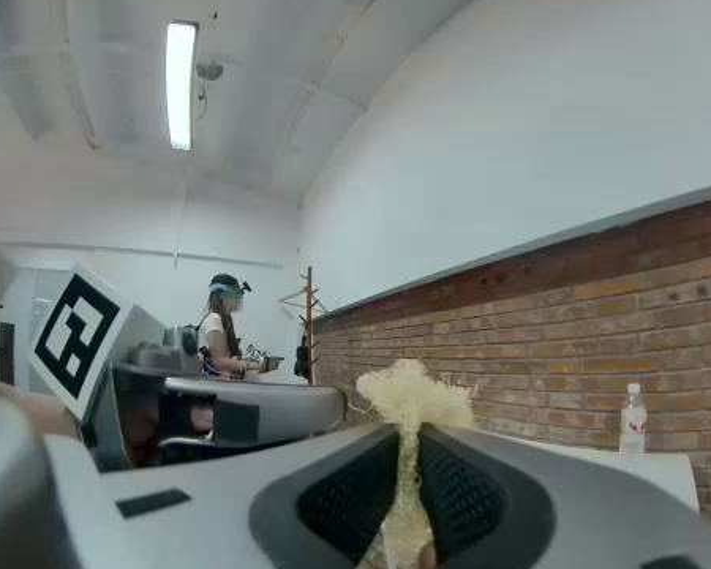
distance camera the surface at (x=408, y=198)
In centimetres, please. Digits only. 116.2
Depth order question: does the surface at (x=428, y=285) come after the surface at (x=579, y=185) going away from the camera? Yes.
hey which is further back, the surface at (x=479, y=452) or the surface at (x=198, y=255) surface at (x=198, y=255)
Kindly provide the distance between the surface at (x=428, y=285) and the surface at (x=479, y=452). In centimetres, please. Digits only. 114.6
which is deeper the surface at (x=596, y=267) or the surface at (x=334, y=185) surface at (x=334, y=185)
